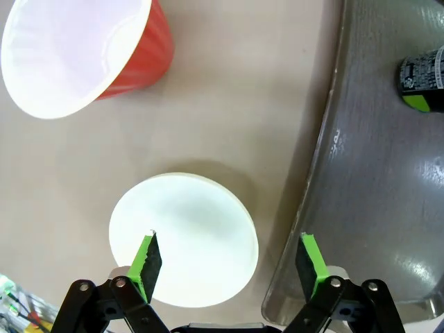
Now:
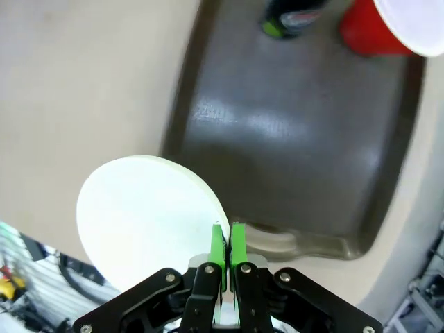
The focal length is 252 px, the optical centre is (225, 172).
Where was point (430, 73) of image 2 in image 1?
out of view
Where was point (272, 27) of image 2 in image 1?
[429, 104]
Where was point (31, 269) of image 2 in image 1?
hidden
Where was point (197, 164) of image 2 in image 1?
hidden
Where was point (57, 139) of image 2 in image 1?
[108, 223]
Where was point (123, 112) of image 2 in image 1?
hidden
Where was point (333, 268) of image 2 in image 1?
[411, 324]
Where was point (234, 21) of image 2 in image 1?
[371, 77]
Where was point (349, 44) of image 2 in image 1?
out of view
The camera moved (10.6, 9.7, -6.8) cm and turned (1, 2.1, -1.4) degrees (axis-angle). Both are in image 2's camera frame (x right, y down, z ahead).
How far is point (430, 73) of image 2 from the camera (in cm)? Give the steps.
In image 1: out of view, so can't triangulate
Depth by eye ≈ 25.1 cm
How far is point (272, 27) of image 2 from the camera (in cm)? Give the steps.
In image 1: (429, 104)
Lens distortion: too large to triangulate
Depth by eye ≈ 21.8 cm
